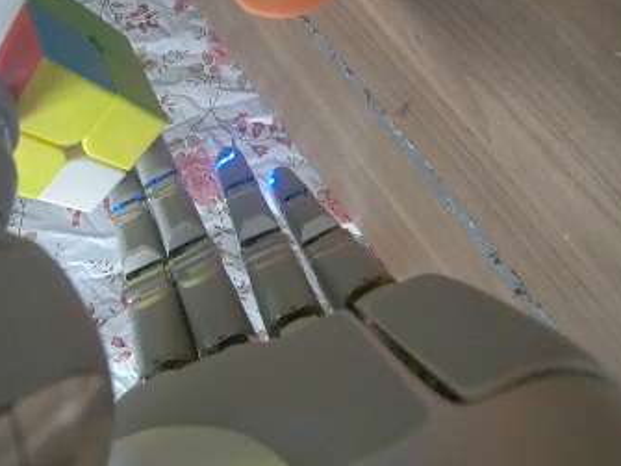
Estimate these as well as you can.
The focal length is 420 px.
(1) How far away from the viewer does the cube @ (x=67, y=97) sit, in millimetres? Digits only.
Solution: 113
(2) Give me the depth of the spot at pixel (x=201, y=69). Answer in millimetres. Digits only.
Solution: 617
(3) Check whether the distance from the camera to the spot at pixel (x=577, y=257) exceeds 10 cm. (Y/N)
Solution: Y
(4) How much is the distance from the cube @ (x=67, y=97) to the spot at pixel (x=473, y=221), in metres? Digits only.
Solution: 0.271
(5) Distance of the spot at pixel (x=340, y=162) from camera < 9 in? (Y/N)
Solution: N
